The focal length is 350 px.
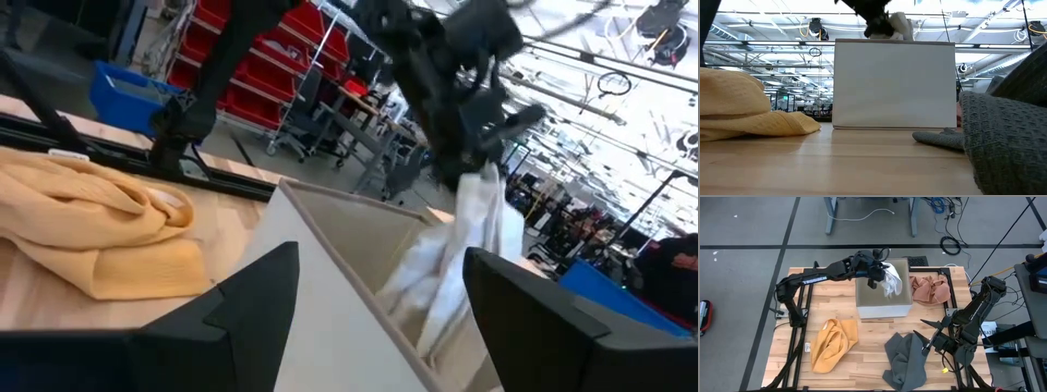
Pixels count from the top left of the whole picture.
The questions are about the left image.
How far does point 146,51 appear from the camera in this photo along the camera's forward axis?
3.132 m

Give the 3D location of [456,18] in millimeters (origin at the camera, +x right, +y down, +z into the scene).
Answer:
(113, -188, 368)

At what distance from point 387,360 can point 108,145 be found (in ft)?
2.069

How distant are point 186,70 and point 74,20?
0.995 m

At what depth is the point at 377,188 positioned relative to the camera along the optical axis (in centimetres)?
419.3

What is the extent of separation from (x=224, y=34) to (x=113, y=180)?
28.7cm

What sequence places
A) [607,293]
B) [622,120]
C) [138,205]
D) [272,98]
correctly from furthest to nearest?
[622,120] → [272,98] → [607,293] → [138,205]

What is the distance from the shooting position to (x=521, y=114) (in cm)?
38.6

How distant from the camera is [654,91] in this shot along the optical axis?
164.20 inches

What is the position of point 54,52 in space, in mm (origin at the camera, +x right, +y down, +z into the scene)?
(-2311, -1143, 2744)

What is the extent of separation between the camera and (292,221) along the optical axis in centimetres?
37.9

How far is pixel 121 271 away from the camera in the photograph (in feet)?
1.353

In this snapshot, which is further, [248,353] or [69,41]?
[69,41]

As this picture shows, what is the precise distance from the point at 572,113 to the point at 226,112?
441.7 centimetres

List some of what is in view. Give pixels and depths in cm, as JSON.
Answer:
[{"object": "blue bin", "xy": [124, 88], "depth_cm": 195.5}]

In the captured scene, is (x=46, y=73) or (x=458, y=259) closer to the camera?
(x=458, y=259)

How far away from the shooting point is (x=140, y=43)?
308.4 cm

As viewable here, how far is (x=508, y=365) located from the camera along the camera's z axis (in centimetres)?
8.1
